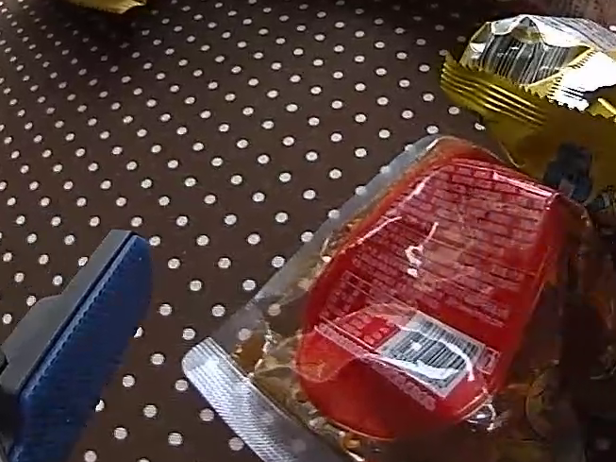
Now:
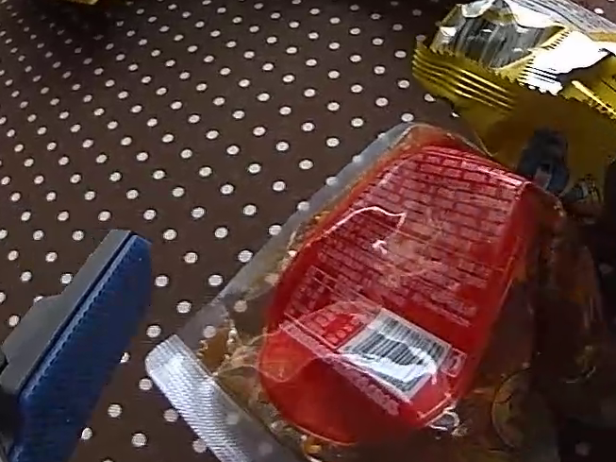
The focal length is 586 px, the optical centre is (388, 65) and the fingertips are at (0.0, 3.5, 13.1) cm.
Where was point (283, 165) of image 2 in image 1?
[313, 174]
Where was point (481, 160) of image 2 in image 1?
[510, 172]
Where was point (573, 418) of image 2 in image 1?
[595, 415]
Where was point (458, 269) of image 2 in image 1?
[491, 274]
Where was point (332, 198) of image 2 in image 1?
[362, 207]
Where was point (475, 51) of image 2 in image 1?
[504, 67]
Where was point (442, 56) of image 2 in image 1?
[472, 71]
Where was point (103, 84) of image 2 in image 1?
[131, 92]
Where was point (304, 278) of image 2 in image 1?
[338, 282]
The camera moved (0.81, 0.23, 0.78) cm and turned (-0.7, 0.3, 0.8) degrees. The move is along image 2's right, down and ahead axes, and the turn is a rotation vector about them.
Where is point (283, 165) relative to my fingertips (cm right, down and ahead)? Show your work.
In image 1: (313, 174)
Lens distortion: small
With the camera's turn undone = (313, 174) rotated by (0.7, -0.3, -0.8) degrees = (312, 168)
Shift in x = 312 - 283 = 29 px
Pixels from centre = 312 - 388 = -76 px
Depth = (focal length · move right - pixels from centre · move ahead) / shift = (586 · 0.81 - (-76) · 0.78) / 29 = (474.66 - (-59.28)) / 29 = 533.94 / 29 = 18.4 cm
Right of the camera = (x - centre x) · depth / focal length = (283 - 388) · 18.4 / 586 = -3.3 cm
Down from the camera = (y - centre y) · depth / focal length = (165 - 65) · 18.4 / 586 = 3.1 cm
From the fingertips = (right, down, depth) - fingertips = (-3.3, 3.1, 18.4) - (0.0, 3.5, 13.1) = (-3.3, -0.4, 5.3) cm
Would the fingertips close on that exact spot? no
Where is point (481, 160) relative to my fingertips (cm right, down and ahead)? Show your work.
In image 1: (510, 172)
Lens distortion: small
With the camera's turn undone = (510, 172) rotated by (0.7, -0.3, -0.8) degrees = (508, 163)
Shift in x = 508 - 481 = 27 px
Pixels from centre = 508 - 388 = 120 px
Depth = (focal length · move right - pixels from centre · move ahead) / shift = (586 · 0.81 - 120 · 0.78) / 27 = (474.66 - 93.6) / 27 = 381.06 / 27 = 14.1 cm
Right of the camera = (x - centre x) · depth / focal length = (481 - 388) · 14.1 / 586 = 2.2 cm
Down from the camera = (y - centre y) · depth / focal length = (160 - 65) · 14.1 / 586 = 2.3 cm
From the fingertips = (right, down, depth) - fingertips = (2.2, 2.3, 14.1) - (0.0, 3.5, 13.1) = (2.2, -1.2, 1.0) cm
Would the fingertips close on that exact spot? maybe
